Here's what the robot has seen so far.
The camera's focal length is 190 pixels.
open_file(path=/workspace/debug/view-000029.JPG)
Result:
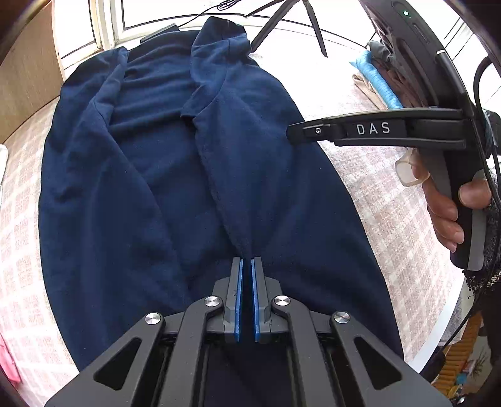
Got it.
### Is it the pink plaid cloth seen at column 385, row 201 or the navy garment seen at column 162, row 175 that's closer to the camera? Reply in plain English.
Should be the navy garment.

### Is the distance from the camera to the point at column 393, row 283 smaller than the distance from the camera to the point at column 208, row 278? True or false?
false

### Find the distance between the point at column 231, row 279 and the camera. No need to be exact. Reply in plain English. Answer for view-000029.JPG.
Roughly 4 in from the viewpoint.

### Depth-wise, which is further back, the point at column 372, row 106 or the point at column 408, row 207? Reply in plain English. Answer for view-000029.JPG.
The point at column 372, row 106 sits farther back.

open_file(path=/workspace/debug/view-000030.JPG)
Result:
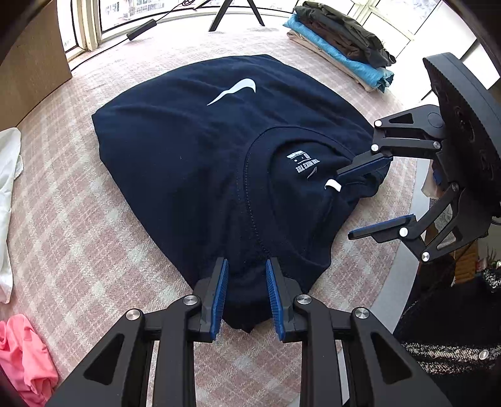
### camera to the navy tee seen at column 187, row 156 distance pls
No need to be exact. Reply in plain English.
The navy tee seen at column 187, row 156 sits about 6 in away.

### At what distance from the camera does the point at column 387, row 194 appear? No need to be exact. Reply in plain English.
I'd say 9 in.

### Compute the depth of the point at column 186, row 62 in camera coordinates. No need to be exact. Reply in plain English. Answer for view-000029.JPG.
8 in.

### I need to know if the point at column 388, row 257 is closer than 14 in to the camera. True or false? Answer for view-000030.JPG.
true

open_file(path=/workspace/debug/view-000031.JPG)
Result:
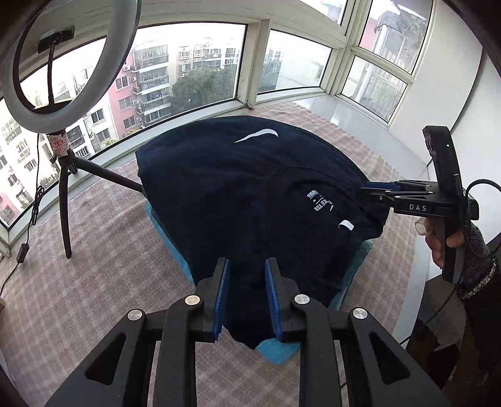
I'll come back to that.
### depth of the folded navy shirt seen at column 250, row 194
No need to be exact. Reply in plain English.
The camera is 7 in from the folded navy shirt seen at column 250, row 194.

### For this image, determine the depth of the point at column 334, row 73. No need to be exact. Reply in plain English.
It's about 33 in away.

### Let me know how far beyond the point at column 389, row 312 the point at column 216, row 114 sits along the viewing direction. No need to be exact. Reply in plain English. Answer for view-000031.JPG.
That's about 12 in.

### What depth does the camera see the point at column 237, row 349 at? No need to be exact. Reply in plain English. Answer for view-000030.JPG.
I'd say 5 in.

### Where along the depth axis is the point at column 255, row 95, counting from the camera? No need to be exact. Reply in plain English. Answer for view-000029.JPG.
Close to 7 in.

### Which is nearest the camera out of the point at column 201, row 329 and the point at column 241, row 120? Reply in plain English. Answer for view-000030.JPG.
The point at column 201, row 329, I think.

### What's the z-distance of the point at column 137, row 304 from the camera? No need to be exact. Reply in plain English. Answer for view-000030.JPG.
It's 5 in away.

